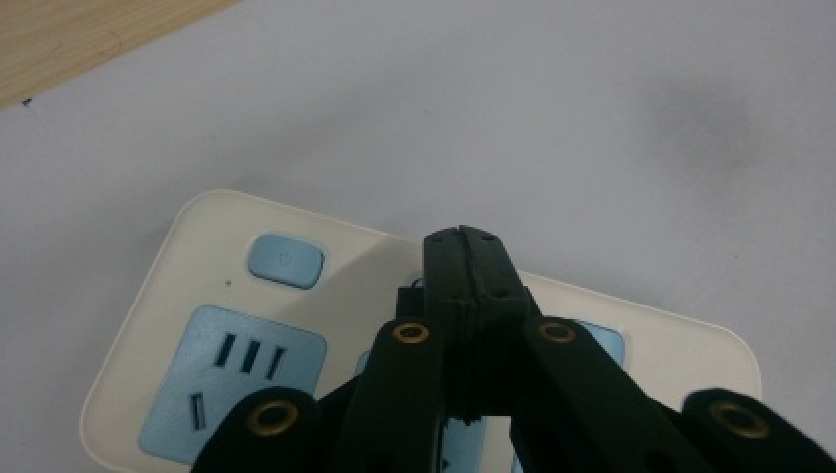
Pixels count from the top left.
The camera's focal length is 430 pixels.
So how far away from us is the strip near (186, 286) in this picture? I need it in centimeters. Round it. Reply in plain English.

Estimated at 11 centimetres.

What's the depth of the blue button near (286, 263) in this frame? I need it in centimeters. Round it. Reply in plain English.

Looks like 11 centimetres.

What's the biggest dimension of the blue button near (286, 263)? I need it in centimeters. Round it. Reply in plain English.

It's 2 centimetres long.

